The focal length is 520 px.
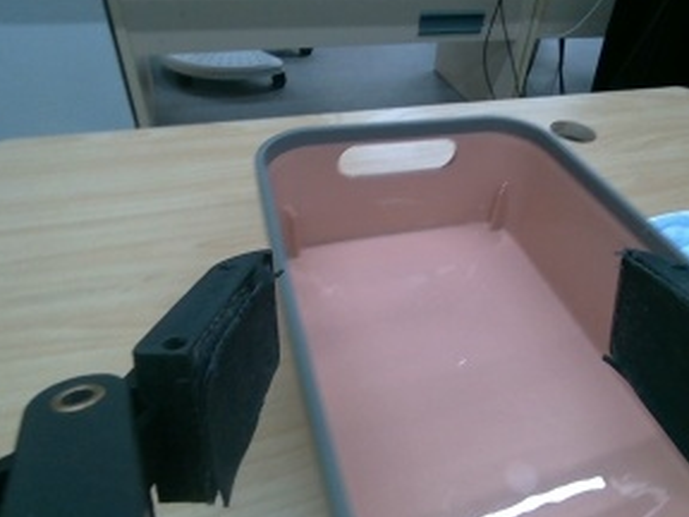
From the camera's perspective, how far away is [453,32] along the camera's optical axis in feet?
4.898

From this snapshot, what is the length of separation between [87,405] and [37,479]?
0.039ft

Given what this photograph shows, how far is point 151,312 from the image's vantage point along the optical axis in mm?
325

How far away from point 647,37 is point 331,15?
0.830 m

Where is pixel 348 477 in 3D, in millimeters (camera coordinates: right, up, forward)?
(2, -103, 245)

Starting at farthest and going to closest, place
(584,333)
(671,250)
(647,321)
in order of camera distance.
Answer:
(584,333) → (671,250) → (647,321)

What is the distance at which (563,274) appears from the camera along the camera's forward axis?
0.325m

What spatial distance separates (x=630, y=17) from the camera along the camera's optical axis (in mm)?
1300

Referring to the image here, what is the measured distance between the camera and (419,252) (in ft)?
1.207

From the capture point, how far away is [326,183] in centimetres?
34.5

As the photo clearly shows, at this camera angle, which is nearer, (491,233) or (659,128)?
(491,233)

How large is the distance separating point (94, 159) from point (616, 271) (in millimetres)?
413

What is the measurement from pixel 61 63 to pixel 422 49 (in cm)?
152.8

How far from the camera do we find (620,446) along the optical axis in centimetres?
25.5

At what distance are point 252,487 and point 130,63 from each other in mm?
1317

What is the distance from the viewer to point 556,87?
73.05 inches

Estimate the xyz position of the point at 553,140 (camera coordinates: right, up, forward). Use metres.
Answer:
(0.136, 0.077, 0.324)

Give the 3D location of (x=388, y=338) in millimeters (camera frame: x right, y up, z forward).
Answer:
(27, -48, 309)

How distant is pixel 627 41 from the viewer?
1334 mm

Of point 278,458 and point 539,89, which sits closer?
point 278,458

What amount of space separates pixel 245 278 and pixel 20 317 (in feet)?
0.962

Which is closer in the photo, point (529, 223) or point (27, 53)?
point (529, 223)

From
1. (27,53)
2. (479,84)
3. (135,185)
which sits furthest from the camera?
(479,84)
